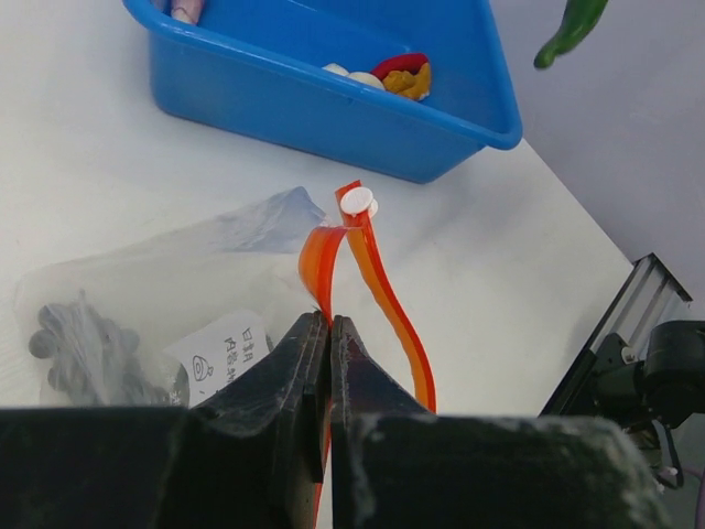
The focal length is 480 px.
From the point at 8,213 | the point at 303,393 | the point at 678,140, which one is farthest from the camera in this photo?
the point at 678,140

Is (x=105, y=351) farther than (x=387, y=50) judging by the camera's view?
No

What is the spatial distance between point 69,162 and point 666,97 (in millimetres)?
693

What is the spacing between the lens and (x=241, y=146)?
1.607ft

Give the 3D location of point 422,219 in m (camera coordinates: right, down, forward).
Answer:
(0.081, -0.052, 0.560)

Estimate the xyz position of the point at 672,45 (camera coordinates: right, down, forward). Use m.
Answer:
(0.394, -0.269, 0.591)

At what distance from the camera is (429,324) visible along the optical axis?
0.50 m

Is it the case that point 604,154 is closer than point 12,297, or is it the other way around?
point 12,297

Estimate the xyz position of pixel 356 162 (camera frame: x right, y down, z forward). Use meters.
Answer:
(0.004, -0.114, 0.538)

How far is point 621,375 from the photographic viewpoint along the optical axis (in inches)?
20.55

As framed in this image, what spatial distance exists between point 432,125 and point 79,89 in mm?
330

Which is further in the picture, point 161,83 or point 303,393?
point 161,83

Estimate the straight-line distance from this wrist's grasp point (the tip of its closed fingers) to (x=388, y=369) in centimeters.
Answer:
31.3

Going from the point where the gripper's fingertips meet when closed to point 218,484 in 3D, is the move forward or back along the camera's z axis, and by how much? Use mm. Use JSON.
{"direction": "back", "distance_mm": 104}

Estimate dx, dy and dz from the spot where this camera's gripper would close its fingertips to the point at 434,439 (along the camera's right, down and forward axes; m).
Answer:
(0.012, -0.006, -0.117)

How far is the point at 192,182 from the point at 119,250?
98 millimetres

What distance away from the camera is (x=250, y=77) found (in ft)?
1.34

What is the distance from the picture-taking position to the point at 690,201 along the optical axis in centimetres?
65.9

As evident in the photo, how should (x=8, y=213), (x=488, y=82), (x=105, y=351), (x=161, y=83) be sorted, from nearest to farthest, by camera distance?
(x=105, y=351), (x=8, y=213), (x=161, y=83), (x=488, y=82)

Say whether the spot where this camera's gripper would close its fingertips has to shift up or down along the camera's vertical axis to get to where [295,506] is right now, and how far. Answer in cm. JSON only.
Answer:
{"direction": "down", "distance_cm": 2.1}

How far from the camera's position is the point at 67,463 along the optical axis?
0.03 metres

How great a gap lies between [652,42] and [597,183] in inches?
7.73

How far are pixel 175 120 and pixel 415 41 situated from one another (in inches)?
15.11

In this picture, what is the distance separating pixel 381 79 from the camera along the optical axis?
0.61 meters

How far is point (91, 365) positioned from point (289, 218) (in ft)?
0.69

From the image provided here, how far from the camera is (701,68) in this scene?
584 mm

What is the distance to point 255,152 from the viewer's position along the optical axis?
1.620 feet
